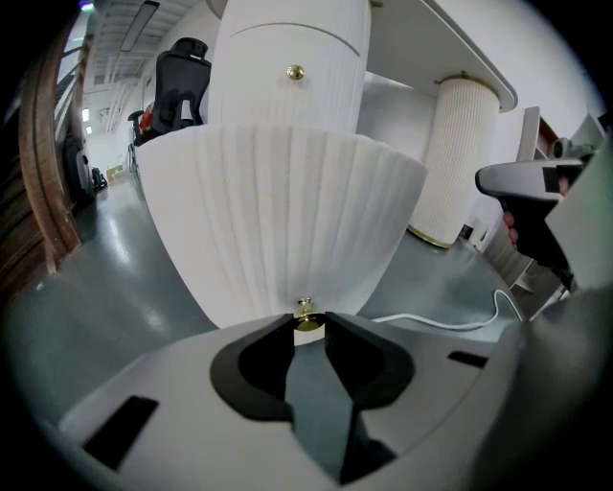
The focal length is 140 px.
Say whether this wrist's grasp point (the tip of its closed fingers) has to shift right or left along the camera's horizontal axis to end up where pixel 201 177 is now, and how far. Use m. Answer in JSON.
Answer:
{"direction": "left", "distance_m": 0.066}

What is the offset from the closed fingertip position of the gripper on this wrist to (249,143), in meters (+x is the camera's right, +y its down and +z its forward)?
(-0.036, -0.104, -0.050)

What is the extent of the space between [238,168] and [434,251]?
2.301ft

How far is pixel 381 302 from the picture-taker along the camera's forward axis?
0.302m

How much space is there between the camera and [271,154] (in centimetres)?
6.4

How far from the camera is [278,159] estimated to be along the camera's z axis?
66 millimetres

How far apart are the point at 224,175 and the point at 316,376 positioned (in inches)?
11.73

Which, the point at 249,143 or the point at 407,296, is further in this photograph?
the point at 407,296

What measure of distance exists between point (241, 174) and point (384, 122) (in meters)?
0.952

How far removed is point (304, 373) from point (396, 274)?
341mm

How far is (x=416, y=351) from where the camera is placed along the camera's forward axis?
0.044m

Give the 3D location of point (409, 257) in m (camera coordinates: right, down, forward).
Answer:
(0.358, 0.042, 0.441)

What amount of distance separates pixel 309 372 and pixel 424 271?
1.441 feet

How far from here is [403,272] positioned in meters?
0.380

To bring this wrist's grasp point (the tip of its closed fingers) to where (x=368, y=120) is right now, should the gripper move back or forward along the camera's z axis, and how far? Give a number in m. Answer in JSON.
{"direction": "forward", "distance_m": 0.514}

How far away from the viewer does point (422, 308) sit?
285 millimetres

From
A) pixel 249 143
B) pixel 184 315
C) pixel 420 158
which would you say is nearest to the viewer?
pixel 249 143

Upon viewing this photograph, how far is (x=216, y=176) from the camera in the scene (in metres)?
0.066

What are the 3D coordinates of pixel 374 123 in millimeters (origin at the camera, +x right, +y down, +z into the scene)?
(381, -685, 619)

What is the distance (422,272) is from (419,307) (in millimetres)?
148

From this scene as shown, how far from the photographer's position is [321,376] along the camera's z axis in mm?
195

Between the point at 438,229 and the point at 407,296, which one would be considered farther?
the point at 438,229

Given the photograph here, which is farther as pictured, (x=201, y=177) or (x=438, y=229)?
(x=438, y=229)

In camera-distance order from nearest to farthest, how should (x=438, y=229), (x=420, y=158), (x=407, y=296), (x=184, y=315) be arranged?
(x=184, y=315) → (x=407, y=296) → (x=438, y=229) → (x=420, y=158)

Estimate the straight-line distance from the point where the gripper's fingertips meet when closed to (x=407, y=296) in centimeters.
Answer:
33.1

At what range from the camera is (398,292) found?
12.84 inches

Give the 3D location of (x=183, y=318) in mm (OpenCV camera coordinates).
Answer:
(-267, 159, 235)
